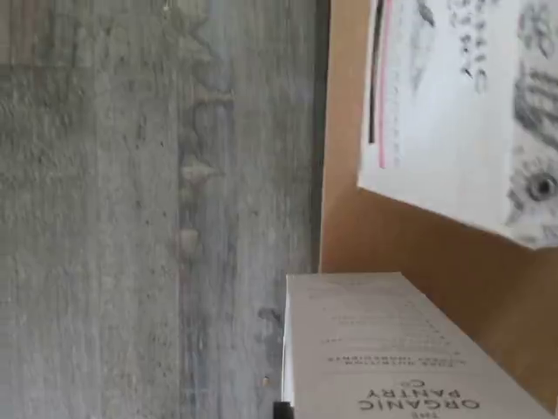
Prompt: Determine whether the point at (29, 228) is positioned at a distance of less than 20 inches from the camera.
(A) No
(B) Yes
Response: (B) Yes

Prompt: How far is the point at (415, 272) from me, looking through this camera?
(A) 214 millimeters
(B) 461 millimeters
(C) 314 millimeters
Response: (C) 314 millimeters

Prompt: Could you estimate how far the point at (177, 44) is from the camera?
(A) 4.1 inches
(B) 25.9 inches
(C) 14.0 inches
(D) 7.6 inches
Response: (C) 14.0 inches

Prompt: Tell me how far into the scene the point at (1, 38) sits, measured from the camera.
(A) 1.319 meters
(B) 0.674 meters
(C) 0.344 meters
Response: (C) 0.344 meters

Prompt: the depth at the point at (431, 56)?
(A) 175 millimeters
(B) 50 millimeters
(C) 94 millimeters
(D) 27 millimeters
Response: (A) 175 millimeters

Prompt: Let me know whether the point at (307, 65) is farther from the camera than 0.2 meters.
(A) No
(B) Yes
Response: (B) Yes

